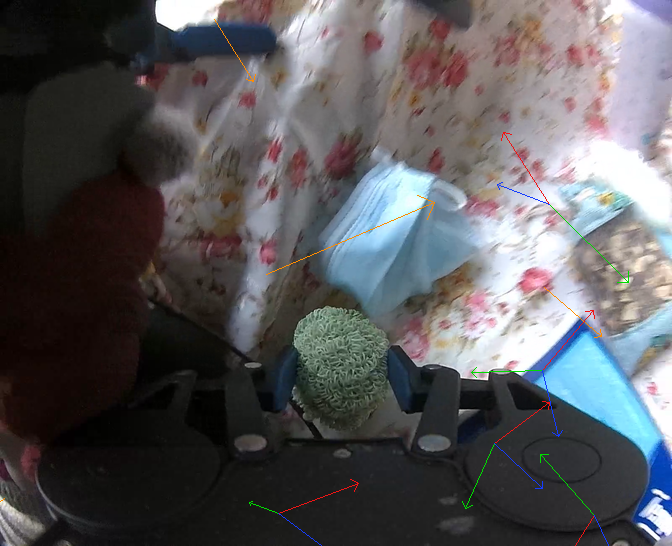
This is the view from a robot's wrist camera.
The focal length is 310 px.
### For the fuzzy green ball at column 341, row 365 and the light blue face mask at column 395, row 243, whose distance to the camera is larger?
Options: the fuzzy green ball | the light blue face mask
the light blue face mask

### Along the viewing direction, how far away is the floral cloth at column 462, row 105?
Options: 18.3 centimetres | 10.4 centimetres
18.3 centimetres

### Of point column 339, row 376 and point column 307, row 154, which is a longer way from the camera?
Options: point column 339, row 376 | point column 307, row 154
point column 307, row 154

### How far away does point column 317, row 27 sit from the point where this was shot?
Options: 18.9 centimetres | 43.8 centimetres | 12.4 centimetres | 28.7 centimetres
12.4 centimetres

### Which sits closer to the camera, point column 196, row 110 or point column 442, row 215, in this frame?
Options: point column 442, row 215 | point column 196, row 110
point column 196, row 110

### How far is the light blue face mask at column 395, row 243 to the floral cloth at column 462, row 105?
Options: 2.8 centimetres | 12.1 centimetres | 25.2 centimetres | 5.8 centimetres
12.1 centimetres

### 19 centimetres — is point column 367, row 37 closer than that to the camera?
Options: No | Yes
Yes

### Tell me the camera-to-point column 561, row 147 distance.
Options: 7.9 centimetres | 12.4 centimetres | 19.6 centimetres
19.6 centimetres

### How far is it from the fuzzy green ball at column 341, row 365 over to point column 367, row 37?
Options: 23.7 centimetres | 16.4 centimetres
16.4 centimetres

